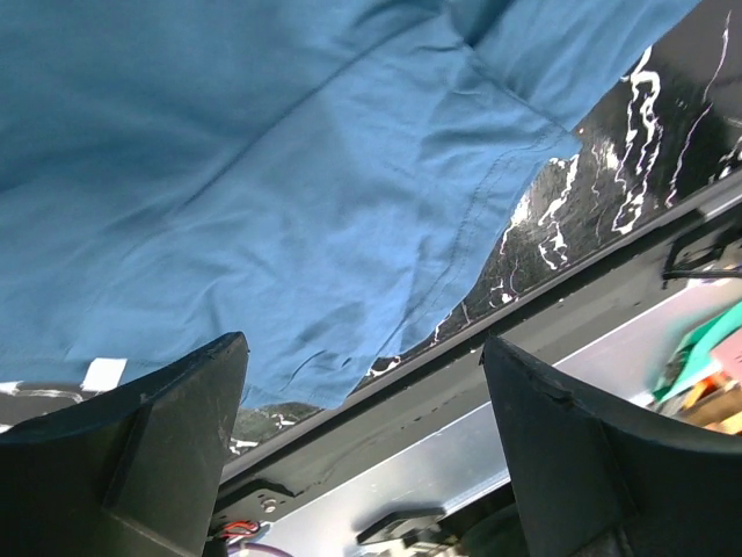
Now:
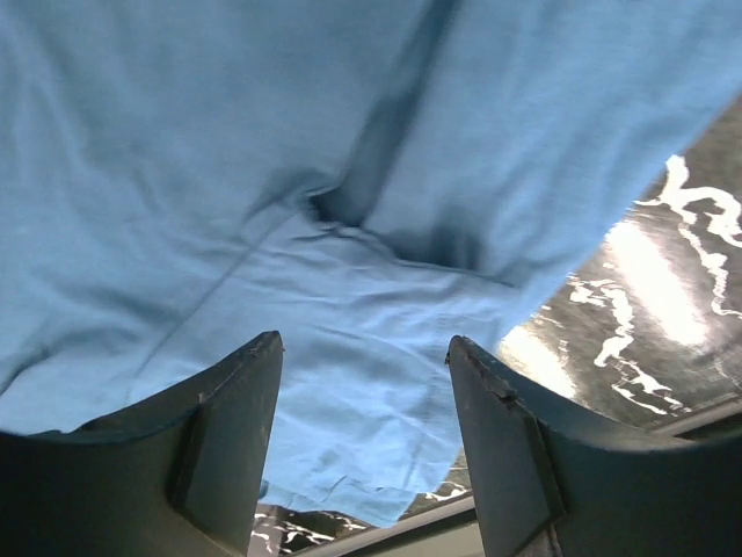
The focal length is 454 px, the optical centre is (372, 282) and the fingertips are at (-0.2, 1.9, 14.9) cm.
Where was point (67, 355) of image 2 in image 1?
[50, 186]
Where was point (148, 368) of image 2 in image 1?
[204, 197]
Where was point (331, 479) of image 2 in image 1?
[298, 362]
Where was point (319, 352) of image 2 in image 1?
[380, 191]
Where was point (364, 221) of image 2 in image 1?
[479, 41]
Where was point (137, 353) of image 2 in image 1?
[196, 174]
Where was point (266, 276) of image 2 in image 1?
[364, 92]
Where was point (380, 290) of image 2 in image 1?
[462, 124]
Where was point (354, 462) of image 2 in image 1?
[351, 327]
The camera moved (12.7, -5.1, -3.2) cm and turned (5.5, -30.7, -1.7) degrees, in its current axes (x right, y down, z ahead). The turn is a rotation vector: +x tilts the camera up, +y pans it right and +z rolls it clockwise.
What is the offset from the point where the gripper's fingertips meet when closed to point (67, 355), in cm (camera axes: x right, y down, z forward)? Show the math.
In image 1: (50, 186)
Lens distortion: small
Without the rotation = (50, 186) rotated by (-5.5, 30.7, 1.7) degrees = (339, 240)
Shift in x = 339 - 67 = 272 px
Pixels from centre = 339 - 372 = -33 px
Depth = (focal length * move right - pixels from centre * move ahead) / shift = (454 * 12.7 - (-33) * (-3.2)) / 272 = (5765.8 - 105.6) / 272 = 5660.2 / 272 = 20.8 cm
Right of the camera ≈ -14.2 cm
Down from the camera ≈ 3.4 cm
Offset = (right, down, depth) - fingertips = (-14.2, 3.4, 20.8) - (-0.2, 1.9, 14.9) = (-14.0, 1.5, 5.9) cm
Between the fingers? no
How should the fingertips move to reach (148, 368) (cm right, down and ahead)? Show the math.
In image 1: (204, 197)
Lens distortion: small
Without the rotation = (204, 197) rotated by (-5.5, 30.7, 1.7) degrees = (458, 244)
Shift in x = 458 - 148 = 310 px
Pixels from centre = 458 - 372 = 86 px
Depth = (focal length * move right - pixels from centre * move ahead) / shift = (454 * 12.7 - 86 * (-3.2)) / 310 = (5765.8 - (-275.2)) / 310 = 6041 / 310 = 19.5 cm
Right of the camera = (x - centre x) * depth / focal length = (148 - 372) * 19.5 / 454 = -9.6 cm
Down from the camera = (y - centre y) * depth / focal length = (368 - 282) * 19.5 / 454 = 3.7 cm
Offset = (right, down, depth) - fingertips = (-9.6, 3.7, 19.5) - (-0.2, 1.9, 14.9) = (-9.4, 1.8, 4.6) cm
Between the fingers? no
